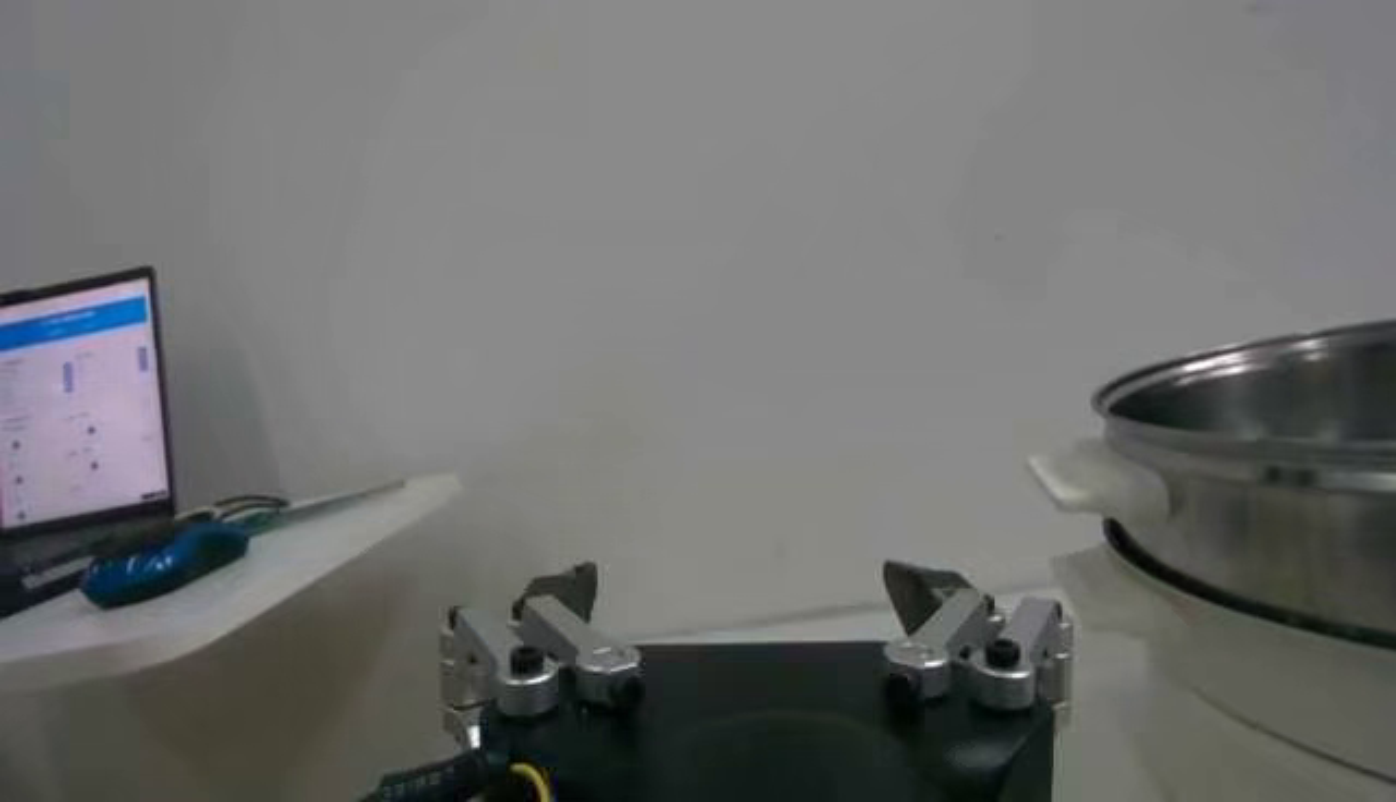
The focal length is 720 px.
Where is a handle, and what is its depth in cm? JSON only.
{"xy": [1098, 482], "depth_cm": 33.2}
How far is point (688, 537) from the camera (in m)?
0.71
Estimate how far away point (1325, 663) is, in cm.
26.1
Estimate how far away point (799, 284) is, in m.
0.67
